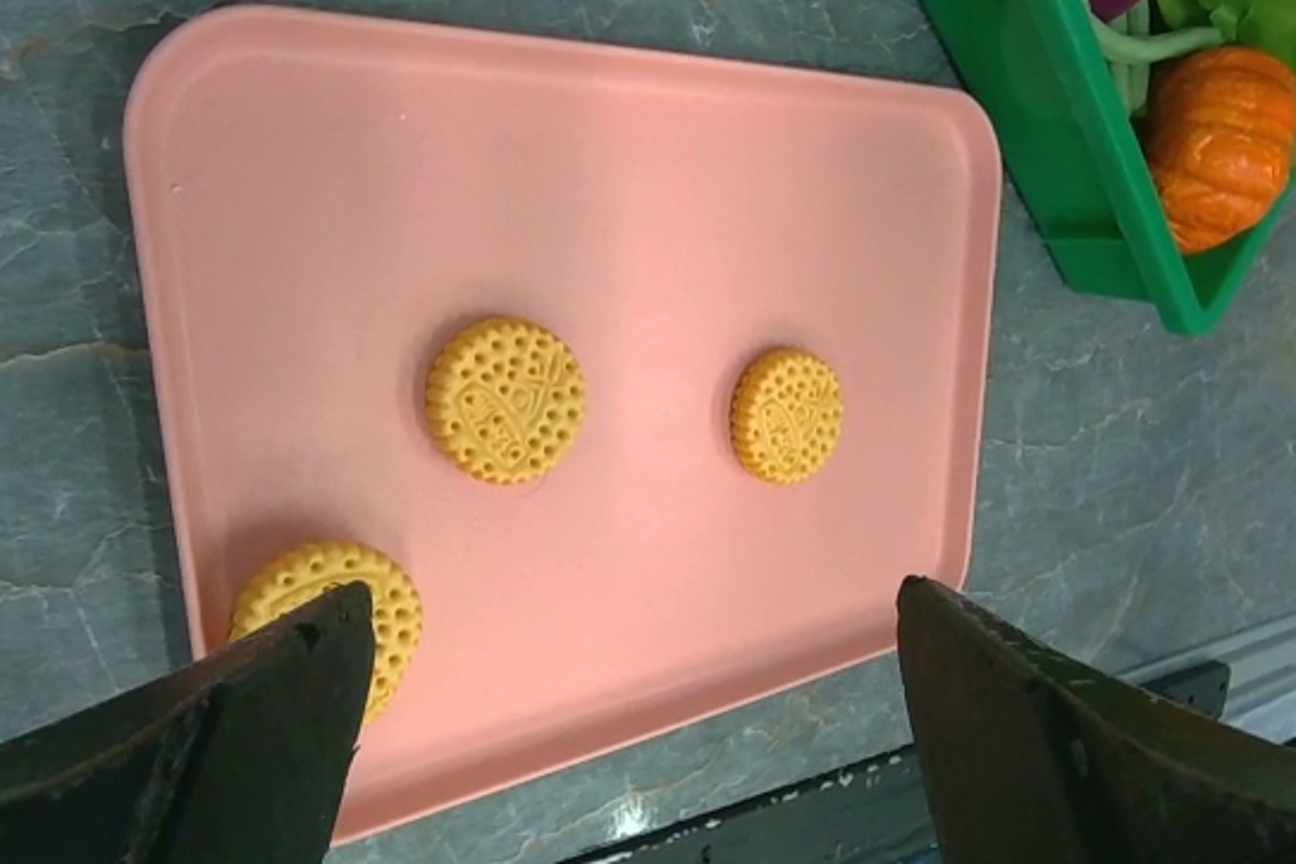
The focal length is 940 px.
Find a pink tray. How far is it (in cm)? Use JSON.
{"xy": [583, 144], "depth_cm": 27.5}
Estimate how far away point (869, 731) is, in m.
0.416
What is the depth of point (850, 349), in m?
0.354
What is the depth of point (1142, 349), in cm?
47.8
